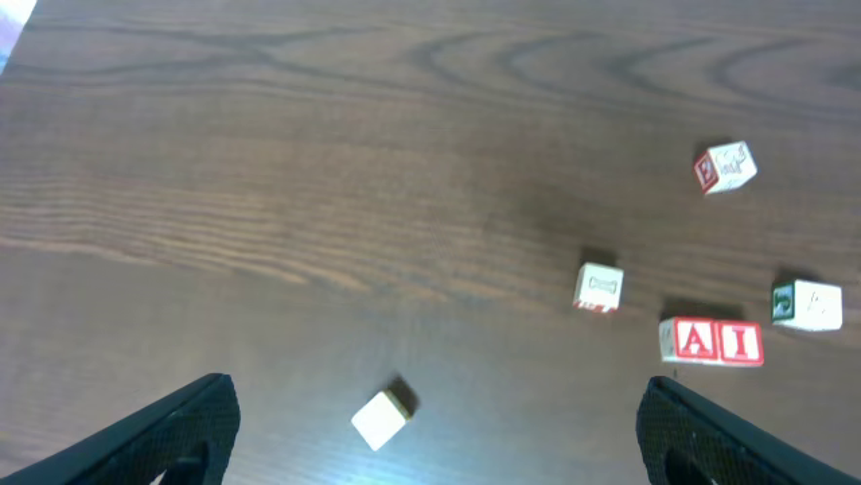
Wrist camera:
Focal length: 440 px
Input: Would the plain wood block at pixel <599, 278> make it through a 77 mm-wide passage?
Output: Yes
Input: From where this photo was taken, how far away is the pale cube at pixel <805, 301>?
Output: Approximately 317 mm
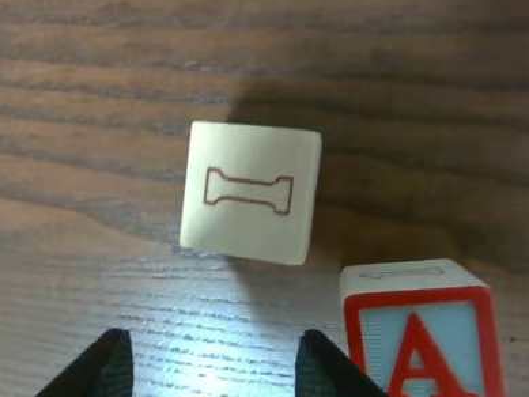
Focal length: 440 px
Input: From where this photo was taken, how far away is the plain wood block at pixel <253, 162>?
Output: Approximately 99 mm
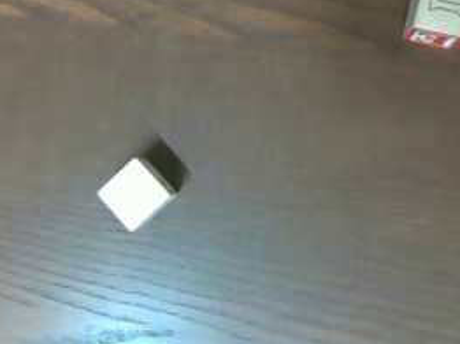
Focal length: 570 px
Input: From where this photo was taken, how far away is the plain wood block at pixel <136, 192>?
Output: Approximately 319 mm
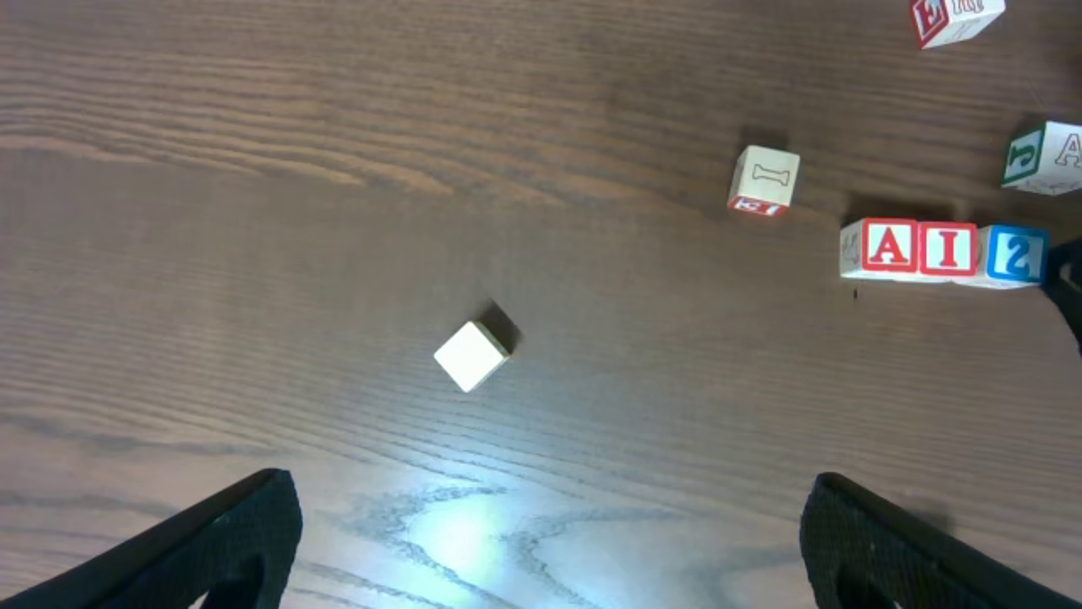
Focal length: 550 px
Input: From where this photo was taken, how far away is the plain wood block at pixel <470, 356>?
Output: Approximately 319 mm
